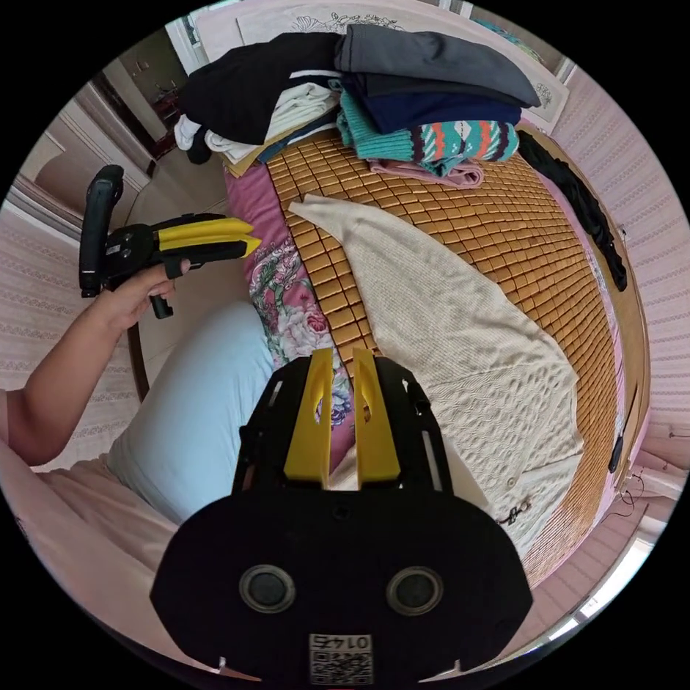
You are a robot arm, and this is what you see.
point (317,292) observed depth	255 mm
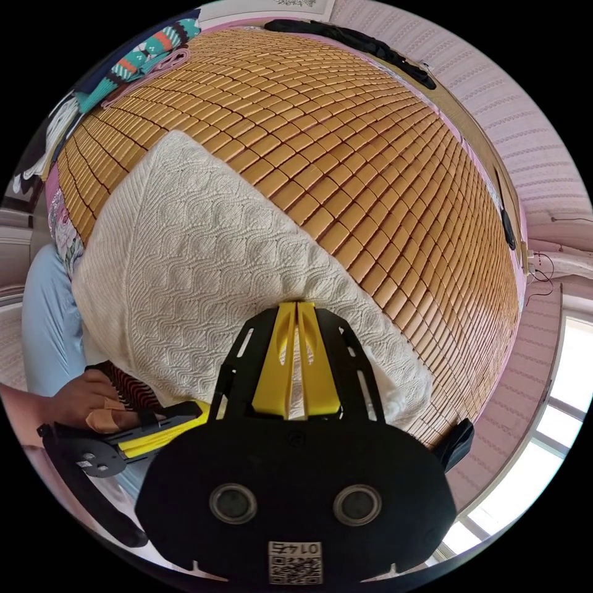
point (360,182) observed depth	180 mm
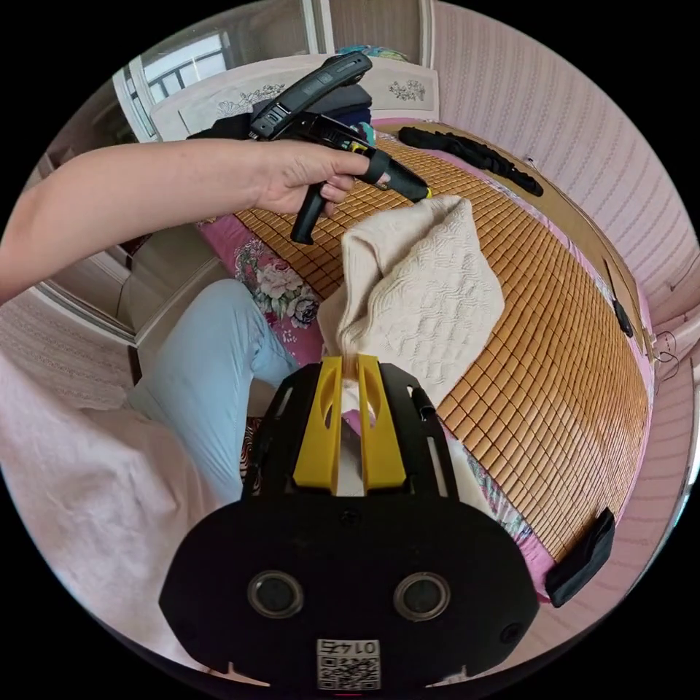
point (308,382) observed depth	96 mm
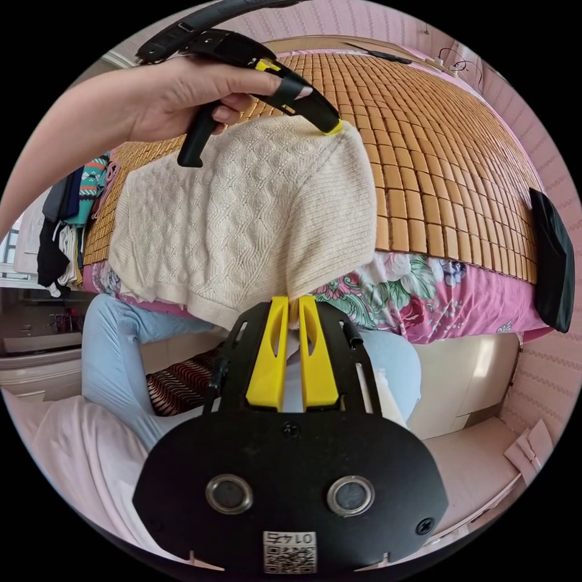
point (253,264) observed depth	162 mm
